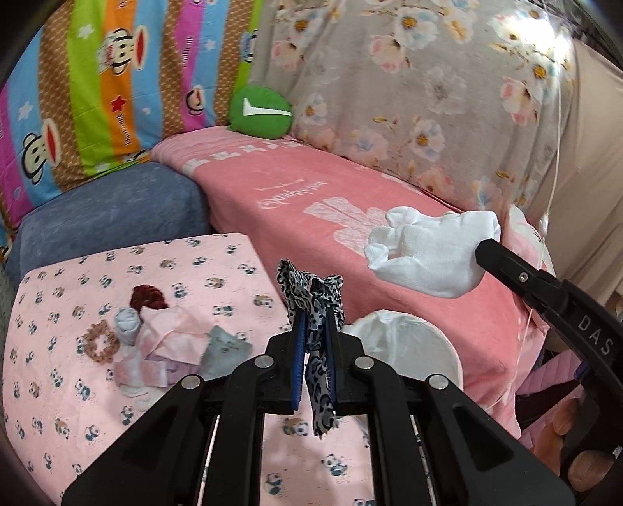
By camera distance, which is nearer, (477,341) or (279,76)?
(477,341)

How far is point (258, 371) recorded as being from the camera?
72 mm

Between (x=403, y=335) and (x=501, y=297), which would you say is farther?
(x=501, y=297)

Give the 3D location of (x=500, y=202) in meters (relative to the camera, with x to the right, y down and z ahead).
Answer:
(0.762, -0.220, 0.764)

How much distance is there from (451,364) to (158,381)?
0.50m

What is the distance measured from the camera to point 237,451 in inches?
1.57

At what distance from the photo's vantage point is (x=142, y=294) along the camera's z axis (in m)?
0.32

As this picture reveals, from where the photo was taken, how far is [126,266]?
37.6 cm

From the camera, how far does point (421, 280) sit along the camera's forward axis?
0.14 meters

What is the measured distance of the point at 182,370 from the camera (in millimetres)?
250

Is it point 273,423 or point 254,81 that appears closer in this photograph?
point 273,423

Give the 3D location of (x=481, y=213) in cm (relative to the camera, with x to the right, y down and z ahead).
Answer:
(10.8, -2.7, 13.0)

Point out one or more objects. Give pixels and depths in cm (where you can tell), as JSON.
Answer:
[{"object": "white-lined bin", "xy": [412, 346], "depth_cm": 47.1}, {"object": "blue-grey stool", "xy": [116, 217], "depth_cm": 50.1}, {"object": "black-and-white leopard-print cloth strip", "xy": [317, 350], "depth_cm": 10.7}, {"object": "panda-print table", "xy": [97, 389]}]

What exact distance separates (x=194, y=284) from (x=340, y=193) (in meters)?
0.52

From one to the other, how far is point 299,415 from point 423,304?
1.053 feet

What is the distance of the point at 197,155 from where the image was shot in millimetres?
758

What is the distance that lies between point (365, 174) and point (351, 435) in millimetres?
907

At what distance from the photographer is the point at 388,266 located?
6.23 inches
